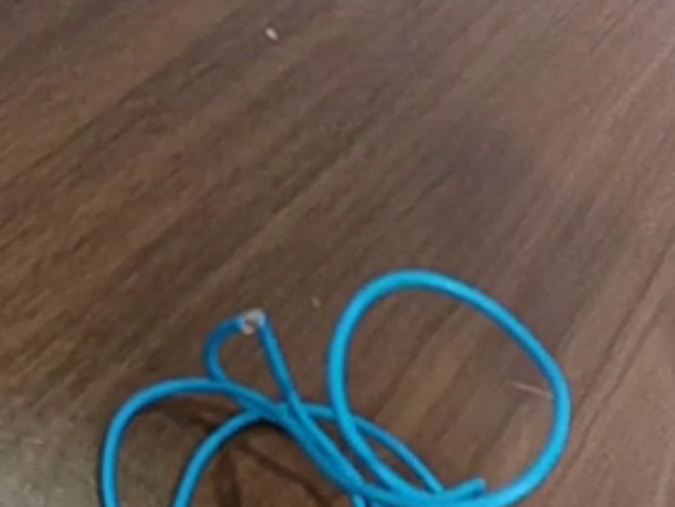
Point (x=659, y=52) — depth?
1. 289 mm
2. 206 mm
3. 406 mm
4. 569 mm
1
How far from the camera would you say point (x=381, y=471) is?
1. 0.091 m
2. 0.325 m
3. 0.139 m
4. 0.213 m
3
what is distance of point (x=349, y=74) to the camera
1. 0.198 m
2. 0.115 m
1
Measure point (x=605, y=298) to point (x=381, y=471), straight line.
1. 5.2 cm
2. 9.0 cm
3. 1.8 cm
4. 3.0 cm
2
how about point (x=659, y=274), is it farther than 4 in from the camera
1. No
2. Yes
2
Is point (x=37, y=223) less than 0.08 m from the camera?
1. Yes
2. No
2
